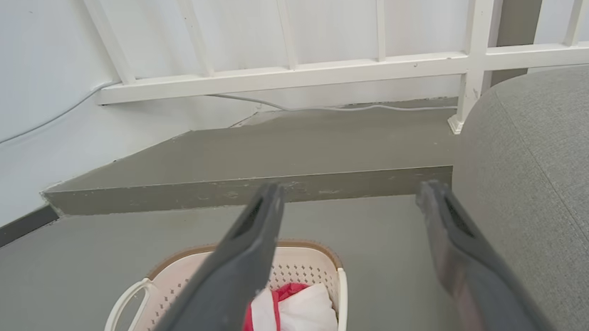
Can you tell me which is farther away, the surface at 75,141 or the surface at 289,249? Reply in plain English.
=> It would be the surface at 75,141.
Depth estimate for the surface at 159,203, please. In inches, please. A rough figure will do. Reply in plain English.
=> It's roughly 33 inches from the lens.
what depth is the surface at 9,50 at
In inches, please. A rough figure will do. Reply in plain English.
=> 29 inches or so.
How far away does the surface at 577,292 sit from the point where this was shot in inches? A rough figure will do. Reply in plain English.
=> 9 inches from the camera.
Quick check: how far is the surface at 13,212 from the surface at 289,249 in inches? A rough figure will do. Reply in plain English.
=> About 28 inches, straight-line.
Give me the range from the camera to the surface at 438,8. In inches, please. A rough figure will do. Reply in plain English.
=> About 34 inches.
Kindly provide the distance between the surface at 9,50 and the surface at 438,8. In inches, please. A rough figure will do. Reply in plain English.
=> 37 inches
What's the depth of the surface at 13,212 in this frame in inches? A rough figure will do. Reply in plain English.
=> Around 34 inches.
